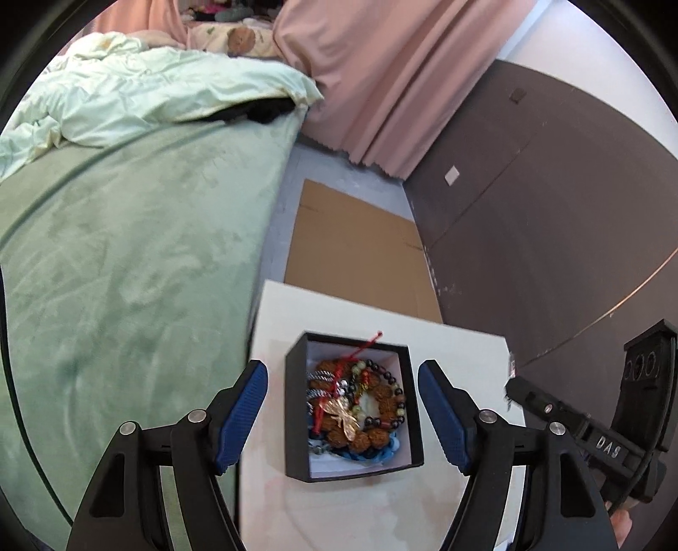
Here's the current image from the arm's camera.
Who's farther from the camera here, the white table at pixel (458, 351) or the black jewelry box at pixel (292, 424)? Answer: The white table
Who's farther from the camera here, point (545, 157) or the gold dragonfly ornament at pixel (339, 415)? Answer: Point (545, 157)
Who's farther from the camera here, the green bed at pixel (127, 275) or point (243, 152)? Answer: Point (243, 152)
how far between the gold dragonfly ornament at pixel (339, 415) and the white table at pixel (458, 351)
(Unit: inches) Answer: 9.2 inches
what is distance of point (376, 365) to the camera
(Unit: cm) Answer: 24.1 centimetres
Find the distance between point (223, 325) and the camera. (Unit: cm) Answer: 23.6 centimetres
